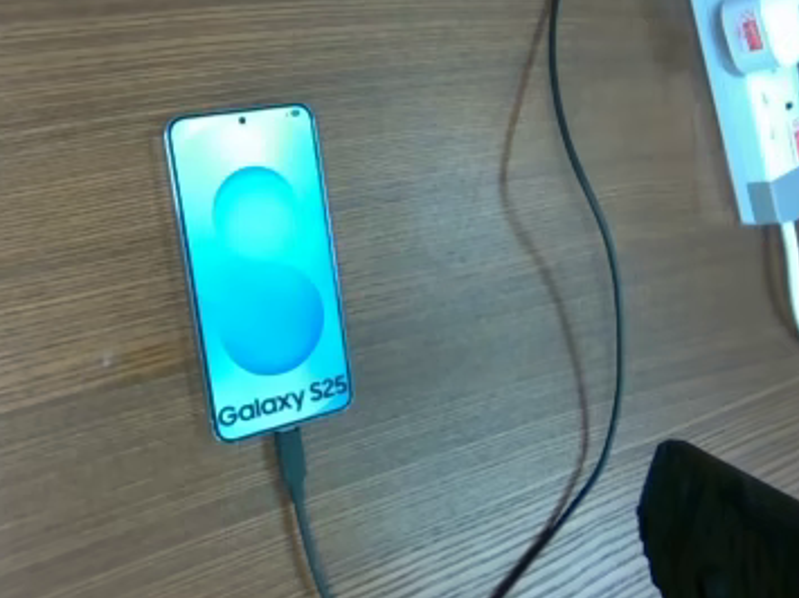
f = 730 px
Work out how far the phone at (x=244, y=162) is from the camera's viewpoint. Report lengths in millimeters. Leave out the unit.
325
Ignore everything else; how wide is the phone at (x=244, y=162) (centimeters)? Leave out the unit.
6.9
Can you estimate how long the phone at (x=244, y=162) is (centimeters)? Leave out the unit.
14.5
